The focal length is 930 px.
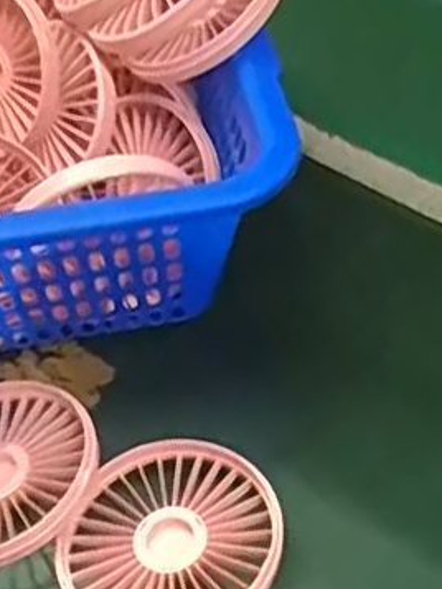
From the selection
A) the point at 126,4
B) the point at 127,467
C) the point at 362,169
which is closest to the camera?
the point at 127,467

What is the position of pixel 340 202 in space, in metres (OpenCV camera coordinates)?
(0.063, -0.048, 0.489)

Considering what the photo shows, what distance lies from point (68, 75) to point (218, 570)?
25.2 cm

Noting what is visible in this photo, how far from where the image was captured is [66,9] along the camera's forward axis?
1.514 ft

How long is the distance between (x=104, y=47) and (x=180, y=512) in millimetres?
223

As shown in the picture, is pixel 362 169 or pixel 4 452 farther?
pixel 362 169

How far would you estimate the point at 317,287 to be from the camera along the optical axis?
18.23 inches

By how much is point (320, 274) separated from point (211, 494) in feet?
0.440

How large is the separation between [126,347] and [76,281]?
6.1cm

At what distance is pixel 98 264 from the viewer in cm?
40.0

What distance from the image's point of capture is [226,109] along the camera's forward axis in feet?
1.435

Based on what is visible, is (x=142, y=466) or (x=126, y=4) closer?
(x=142, y=466)

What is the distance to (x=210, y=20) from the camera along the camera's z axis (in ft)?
1.449

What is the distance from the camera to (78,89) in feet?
1.546

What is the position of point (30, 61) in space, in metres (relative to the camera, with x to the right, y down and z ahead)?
(-0.095, -0.116, 0.476)

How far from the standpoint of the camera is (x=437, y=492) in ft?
1.283

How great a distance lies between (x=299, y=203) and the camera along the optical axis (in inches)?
19.16

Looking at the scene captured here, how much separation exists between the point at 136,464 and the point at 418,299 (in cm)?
16.3

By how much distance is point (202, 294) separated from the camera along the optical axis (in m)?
0.451

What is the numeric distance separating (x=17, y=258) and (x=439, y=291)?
8.11 inches

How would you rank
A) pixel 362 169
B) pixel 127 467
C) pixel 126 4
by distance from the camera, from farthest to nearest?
pixel 362 169 → pixel 126 4 → pixel 127 467

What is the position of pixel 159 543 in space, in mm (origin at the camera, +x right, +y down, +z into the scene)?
(-25, 100, 373)
